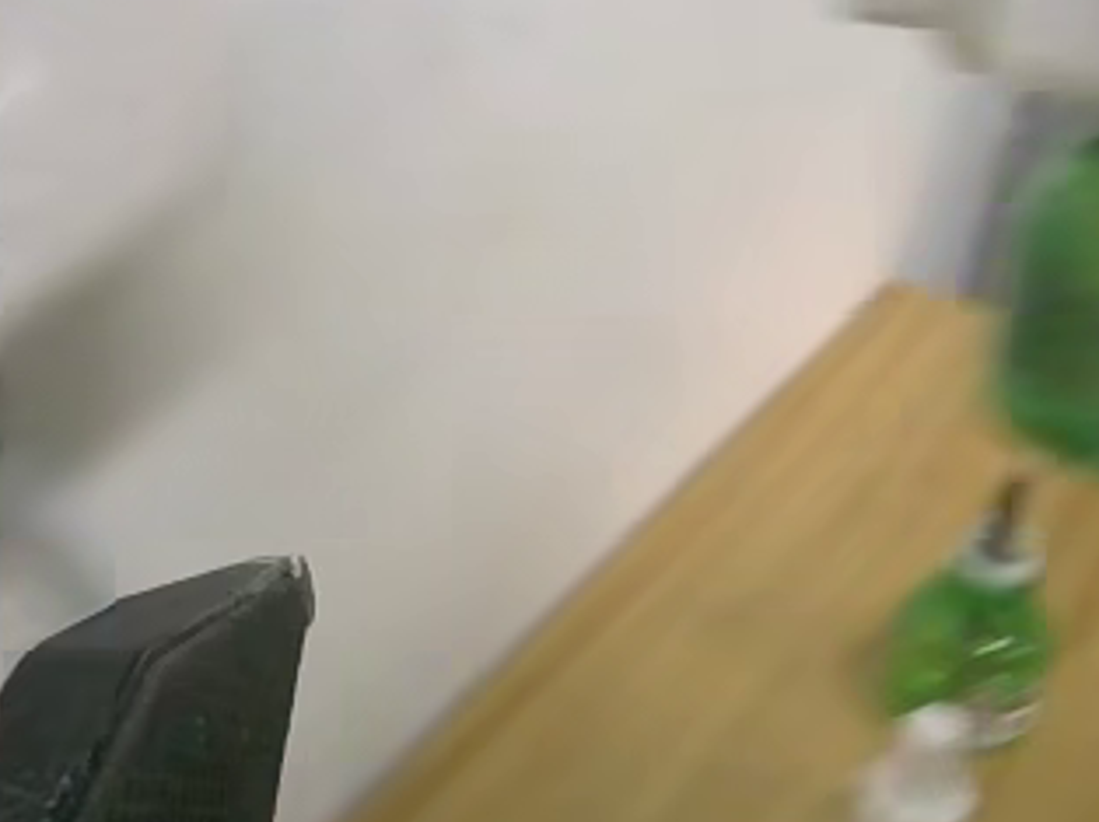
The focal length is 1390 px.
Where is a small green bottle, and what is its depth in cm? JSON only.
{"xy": [974, 641], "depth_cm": 39.1}
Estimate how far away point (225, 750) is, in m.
0.083
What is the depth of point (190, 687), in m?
0.078
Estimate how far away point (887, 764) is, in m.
0.384
